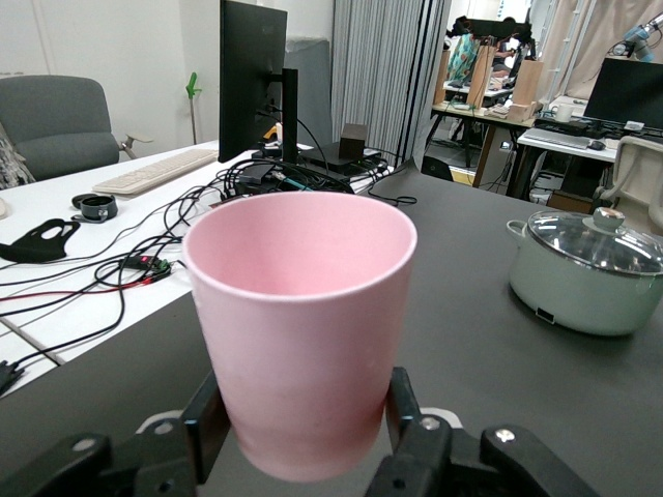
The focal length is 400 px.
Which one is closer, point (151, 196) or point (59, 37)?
point (151, 196)

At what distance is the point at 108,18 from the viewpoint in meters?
2.040

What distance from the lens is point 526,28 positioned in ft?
7.925

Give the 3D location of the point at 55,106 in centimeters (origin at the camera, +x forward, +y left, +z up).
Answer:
(176.2, 123.8, 65.1)

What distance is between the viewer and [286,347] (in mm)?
97

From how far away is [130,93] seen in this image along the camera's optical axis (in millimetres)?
2227

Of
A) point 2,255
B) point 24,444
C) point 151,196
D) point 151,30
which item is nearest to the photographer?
point 24,444

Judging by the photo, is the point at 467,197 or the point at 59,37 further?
the point at 59,37

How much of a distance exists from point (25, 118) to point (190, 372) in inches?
68.90

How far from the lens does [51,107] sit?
1.753 m

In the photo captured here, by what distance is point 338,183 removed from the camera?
1.126 meters

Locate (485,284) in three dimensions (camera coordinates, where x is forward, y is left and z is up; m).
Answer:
(0.805, -0.302, -0.063)

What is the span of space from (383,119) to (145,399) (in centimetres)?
232.1

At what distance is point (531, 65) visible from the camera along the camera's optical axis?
2335mm

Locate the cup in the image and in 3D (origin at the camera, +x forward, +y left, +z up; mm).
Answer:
(301,321), at (93, 8, -16)

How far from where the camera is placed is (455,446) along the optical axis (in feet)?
0.344

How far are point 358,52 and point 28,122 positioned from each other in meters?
1.753

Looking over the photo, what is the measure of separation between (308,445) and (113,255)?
2.640ft
